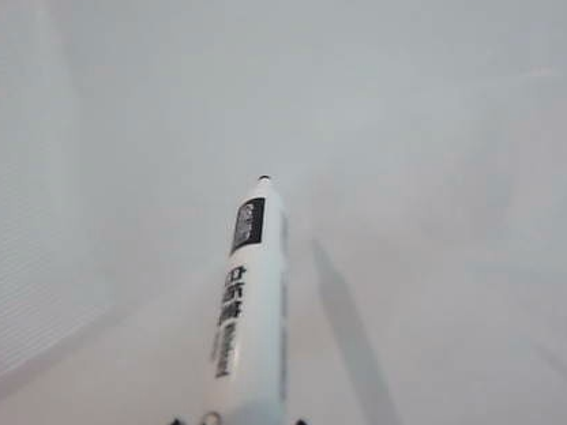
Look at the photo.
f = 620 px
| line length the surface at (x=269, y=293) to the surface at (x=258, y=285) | 3 mm |
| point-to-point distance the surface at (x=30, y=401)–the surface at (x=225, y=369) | 482 mm |
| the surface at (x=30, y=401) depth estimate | 528 mm |
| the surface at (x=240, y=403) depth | 102 mm |
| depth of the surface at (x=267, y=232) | 154 mm |
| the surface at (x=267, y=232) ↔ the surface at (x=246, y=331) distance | 40 mm |
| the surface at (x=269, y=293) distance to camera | 131 mm |
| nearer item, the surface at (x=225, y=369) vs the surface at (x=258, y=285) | the surface at (x=225, y=369) |
